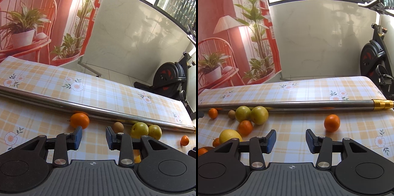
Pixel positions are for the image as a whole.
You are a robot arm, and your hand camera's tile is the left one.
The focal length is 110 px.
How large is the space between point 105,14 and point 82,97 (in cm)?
106.9

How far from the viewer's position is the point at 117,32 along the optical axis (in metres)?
1.079

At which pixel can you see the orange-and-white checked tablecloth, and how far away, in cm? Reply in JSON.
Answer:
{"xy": [38, 114], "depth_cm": 22.8}

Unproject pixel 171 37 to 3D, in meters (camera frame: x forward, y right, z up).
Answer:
(1.078, 0.955, 0.783)

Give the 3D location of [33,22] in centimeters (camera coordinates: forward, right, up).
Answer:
(41.1, -32.0, 38.8)

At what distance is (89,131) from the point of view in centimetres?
24.4

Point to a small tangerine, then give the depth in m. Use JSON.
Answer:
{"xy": [185, 140], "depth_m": 0.288}

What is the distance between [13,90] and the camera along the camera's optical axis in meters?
0.215

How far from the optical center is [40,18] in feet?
1.409

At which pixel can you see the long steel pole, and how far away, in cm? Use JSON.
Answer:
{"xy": [59, 104], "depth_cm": 23.9}

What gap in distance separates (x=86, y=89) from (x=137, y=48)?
117.0cm

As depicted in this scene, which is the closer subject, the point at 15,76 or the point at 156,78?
the point at 15,76

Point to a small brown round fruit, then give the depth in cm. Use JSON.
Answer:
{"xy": [118, 127], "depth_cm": 25.4}

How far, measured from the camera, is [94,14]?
80.6 centimetres

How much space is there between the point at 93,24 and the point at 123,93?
85.4cm

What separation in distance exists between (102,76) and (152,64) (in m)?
0.738

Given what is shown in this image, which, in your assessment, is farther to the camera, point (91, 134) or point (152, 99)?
point (152, 99)

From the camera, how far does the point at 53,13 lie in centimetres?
47.5

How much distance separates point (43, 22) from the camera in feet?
1.515

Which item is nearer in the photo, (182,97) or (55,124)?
(55,124)

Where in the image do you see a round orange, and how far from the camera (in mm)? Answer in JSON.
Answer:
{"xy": [79, 120], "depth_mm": 223}

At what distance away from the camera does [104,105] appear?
315 mm
